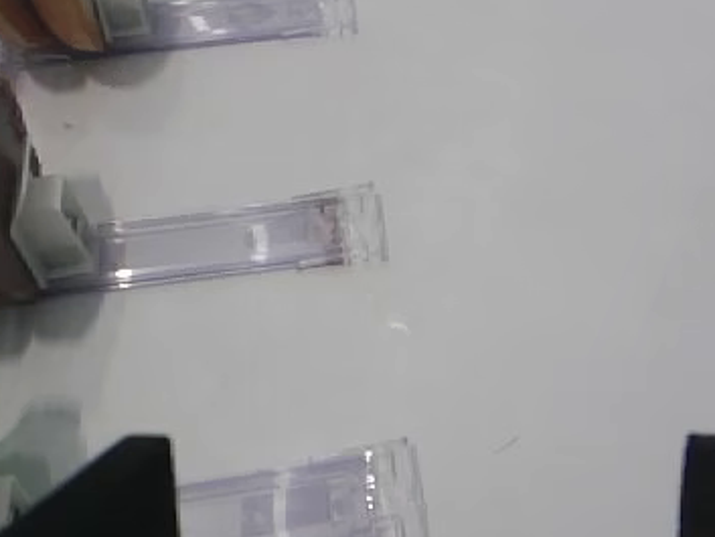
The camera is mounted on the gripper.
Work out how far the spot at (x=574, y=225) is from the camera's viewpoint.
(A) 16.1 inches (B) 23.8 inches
(A) 16.1 inches

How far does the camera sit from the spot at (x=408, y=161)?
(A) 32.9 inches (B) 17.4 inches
(B) 17.4 inches

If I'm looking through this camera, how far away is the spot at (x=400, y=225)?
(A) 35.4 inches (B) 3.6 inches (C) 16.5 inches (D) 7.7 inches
(C) 16.5 inches

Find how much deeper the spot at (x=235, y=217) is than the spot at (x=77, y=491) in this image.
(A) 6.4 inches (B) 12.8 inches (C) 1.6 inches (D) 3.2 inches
(B) 12.8 inches

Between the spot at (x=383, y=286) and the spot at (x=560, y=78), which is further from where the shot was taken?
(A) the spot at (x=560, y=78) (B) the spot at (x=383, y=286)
(A) the spot at (x=560, y=78)

